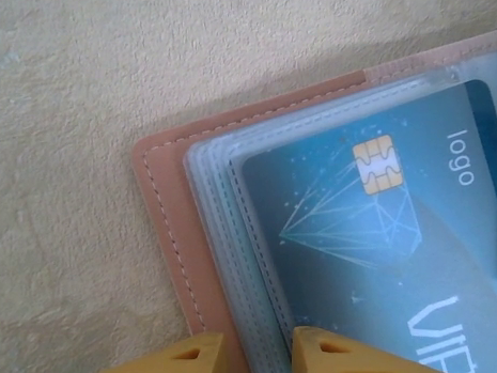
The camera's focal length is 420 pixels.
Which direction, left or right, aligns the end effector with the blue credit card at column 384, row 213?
Right, that's it.
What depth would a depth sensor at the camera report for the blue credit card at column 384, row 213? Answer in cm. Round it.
Its depth is about 9 centimetres.
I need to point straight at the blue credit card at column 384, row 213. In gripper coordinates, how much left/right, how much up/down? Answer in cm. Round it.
Shift 3 centimetres to the right and 3 centimetres up.
